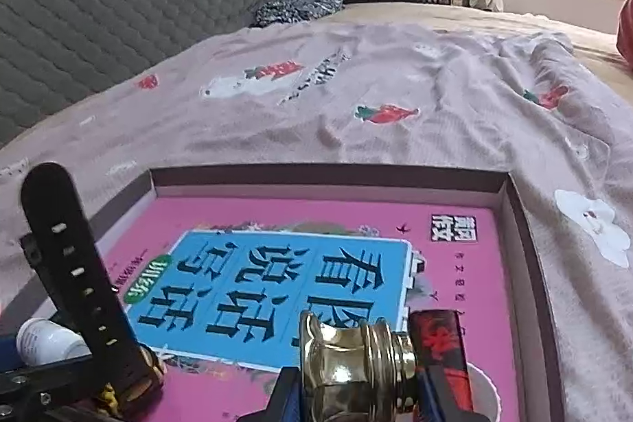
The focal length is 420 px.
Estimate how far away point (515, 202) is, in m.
0.265
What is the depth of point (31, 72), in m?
0.538
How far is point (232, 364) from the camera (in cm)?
20.1
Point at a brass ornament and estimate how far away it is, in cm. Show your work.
Position in the image: (358, 372)
Opposite edges: (302, 379), (415, 375)
Size in the image = √((415 − 302)² + (379 − 375)²) = 113 px
Actual size ≈ 3.1 cm
Distance from the camera = focal length × actual size / size in the image = 420 × 3.1 / 113 = 11.5 cm
